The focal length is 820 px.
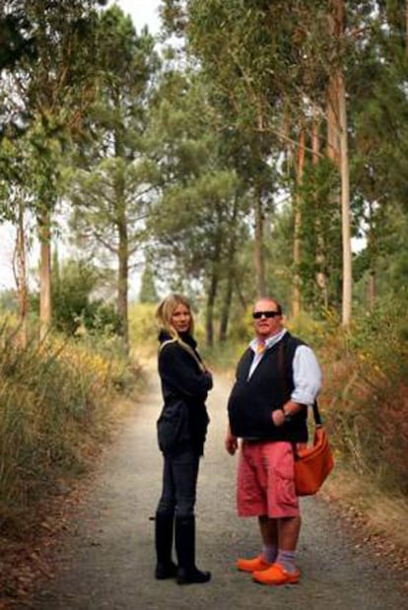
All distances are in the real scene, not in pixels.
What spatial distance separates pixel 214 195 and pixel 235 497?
919 inches

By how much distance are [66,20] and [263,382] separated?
332 cm

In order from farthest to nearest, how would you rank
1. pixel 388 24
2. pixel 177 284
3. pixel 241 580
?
pixel 177 284 > pixel 388 24 > pixel 241 580

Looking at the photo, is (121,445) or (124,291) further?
(124,291)

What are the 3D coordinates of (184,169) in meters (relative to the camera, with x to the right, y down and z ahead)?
(-0.74, -5.21, 31.58)

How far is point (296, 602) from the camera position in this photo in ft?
17.2

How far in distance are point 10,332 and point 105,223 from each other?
19.5 metres

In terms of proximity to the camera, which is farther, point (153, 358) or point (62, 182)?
point (153, 358)

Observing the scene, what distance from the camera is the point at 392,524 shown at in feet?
23.0

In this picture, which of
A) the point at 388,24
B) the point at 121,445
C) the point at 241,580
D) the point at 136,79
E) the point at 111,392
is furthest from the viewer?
the point at 136,79

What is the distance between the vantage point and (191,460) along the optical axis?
5559 mm

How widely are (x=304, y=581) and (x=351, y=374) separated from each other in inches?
209

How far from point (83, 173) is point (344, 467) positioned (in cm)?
2120

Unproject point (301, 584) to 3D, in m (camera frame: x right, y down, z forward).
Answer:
(0.67, 1.93, 5.64)

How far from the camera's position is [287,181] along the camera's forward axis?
26.2 metres

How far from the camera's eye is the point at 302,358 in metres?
5.49

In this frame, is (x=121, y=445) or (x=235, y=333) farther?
(x=235, y=333)

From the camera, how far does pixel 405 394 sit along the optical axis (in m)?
7.34

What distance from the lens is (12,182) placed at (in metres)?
8.57

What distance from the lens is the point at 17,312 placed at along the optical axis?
16.0 metres

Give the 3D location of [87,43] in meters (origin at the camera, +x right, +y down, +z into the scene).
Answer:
(-1.00, -2.24, 7.01)

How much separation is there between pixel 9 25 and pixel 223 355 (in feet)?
110

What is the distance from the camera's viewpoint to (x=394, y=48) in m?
13.9
